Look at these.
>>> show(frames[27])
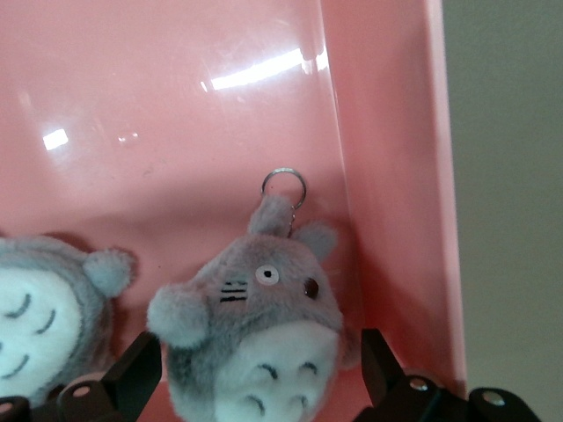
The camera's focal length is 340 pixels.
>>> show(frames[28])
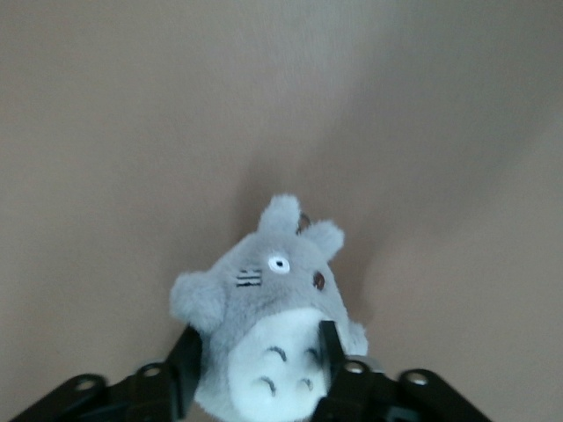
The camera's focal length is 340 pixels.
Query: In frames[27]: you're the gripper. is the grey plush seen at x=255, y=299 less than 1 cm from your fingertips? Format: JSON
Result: {"answer": false}
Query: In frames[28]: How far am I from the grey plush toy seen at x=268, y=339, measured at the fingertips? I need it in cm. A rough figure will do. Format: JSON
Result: {"answer_cm": 3}
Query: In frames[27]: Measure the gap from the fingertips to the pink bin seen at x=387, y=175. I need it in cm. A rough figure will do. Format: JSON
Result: {"answer_cm": 10}
